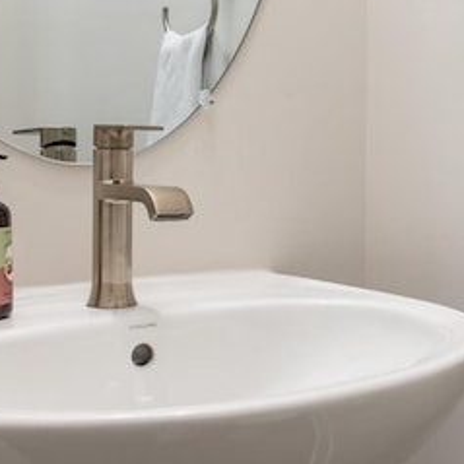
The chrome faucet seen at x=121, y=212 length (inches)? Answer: 7.9 inches
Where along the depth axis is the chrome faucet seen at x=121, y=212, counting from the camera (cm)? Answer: 116.1 centimeters
